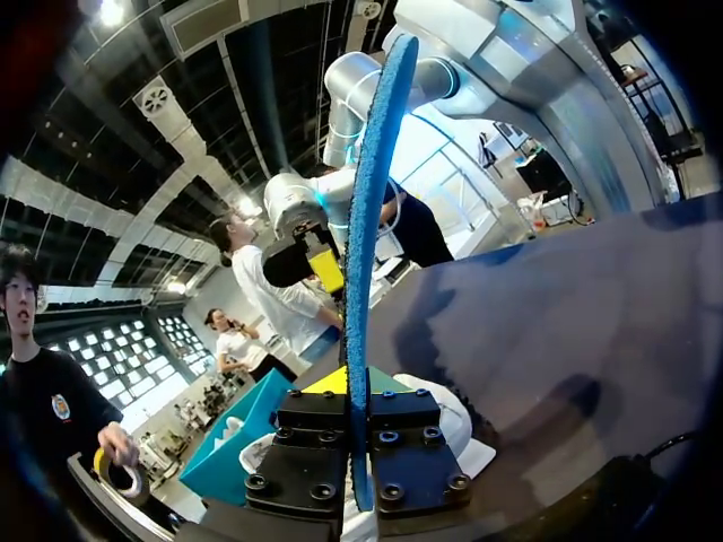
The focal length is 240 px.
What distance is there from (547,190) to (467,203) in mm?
1534

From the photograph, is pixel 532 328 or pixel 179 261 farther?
pixel 179 261

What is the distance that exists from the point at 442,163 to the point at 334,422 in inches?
138.37

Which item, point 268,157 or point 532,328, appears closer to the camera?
point 532,328

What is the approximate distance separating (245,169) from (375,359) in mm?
7365

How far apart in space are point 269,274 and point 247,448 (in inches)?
9.21

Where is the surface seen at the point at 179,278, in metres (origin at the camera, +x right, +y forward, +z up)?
(-6.451, 6.755, -0.068)

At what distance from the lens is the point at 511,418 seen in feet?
0.56

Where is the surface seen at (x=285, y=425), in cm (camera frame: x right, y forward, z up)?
(-2.7, 7.1, -5.3)

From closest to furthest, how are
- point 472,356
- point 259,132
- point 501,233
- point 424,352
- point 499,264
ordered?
point 472,356 < point 424,352 < point 499,264 < point 501,233 < point 259,132

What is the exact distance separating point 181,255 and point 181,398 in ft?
15.28

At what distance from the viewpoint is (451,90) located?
44.4cm

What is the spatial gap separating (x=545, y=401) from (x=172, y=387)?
351.61 inches

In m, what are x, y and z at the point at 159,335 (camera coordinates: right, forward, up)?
(-7.039, 6.023, -2.097)

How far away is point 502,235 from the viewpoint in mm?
2466

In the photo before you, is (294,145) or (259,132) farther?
(294,145)

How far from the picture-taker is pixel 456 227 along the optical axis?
354.4cm

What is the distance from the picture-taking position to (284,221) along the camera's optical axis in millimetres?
372

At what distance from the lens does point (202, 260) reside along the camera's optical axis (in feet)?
22.37

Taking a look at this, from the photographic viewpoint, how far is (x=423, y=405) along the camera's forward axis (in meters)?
0.07

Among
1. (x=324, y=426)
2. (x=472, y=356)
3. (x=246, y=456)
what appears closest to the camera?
(x=324, y=426)

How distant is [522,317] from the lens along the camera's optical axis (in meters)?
0.28

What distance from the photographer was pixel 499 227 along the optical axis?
2684 mm
